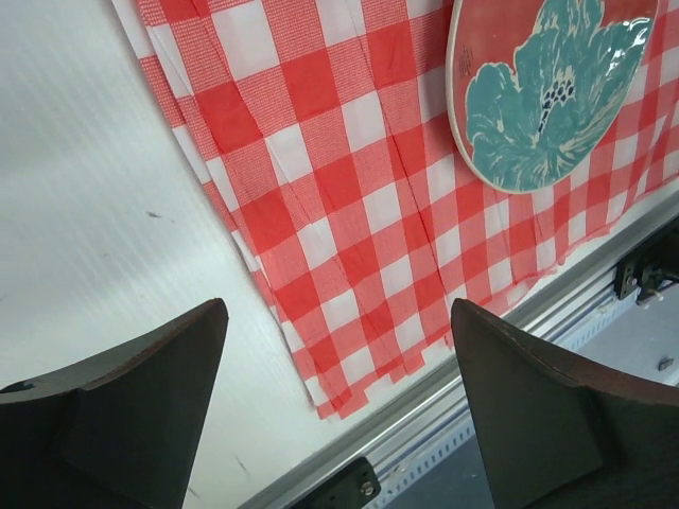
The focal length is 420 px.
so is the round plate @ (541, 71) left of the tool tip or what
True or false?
false
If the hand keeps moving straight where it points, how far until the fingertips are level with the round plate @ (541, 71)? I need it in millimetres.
225 mm
